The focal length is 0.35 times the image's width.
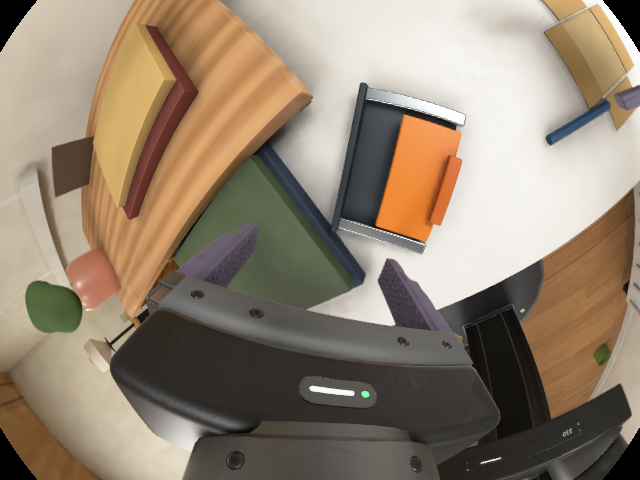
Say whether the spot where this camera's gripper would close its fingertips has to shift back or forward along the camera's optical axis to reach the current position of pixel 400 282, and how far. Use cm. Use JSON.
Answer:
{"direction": "back", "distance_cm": 3.9}

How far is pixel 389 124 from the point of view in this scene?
0.597ft

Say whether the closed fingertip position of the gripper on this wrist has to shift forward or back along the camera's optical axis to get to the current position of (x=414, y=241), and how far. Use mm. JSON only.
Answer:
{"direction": "forward", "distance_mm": 26}

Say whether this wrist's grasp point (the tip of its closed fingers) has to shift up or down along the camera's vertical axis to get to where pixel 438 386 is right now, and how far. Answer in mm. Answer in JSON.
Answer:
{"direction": "down", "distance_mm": 31}

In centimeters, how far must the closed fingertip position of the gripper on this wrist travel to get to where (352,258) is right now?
8.1

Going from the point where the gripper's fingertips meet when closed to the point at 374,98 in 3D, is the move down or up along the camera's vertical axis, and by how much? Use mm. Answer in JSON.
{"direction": "up", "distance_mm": 139}

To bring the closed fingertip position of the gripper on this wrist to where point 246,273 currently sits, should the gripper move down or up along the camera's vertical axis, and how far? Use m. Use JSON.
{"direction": "down", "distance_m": 0.032}

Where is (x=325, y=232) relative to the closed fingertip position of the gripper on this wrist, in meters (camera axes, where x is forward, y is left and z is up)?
(0.053, -0.005, 0.020)

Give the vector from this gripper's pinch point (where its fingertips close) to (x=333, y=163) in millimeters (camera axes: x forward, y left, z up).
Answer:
(41, -14, 93)

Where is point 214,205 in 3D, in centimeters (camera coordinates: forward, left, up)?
(25.3, 13.0, 4.3)

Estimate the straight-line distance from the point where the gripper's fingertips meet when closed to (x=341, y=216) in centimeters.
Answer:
6.2

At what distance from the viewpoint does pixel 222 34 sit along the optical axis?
0.460 feet

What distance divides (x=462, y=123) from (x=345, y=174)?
0.121 m

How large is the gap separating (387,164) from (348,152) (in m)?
0.040

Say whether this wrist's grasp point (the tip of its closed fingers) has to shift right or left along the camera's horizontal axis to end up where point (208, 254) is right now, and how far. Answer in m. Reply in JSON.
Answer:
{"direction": "left", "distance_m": 0.060}

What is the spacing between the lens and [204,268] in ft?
0.315

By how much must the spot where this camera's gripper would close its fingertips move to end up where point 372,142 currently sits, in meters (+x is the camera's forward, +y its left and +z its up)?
(0.009, -0.049, 0.105)

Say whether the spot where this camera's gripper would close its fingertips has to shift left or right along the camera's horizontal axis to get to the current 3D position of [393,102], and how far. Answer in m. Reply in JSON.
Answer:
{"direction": "right", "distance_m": 0.065}

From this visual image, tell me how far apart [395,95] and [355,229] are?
0.138 meters

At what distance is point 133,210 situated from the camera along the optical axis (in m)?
0.273
